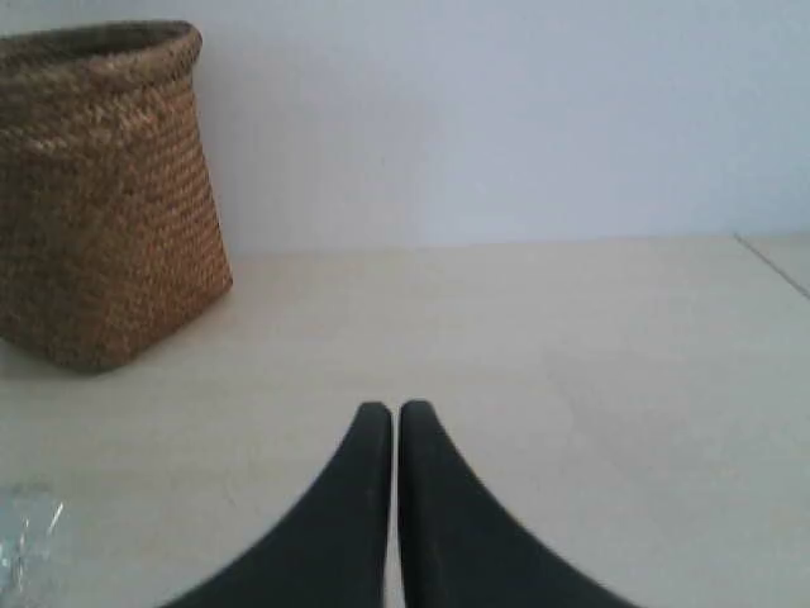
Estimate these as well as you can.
fingertip distance (the wicker basket seen at column 108, row 190) (centimetres) = 39
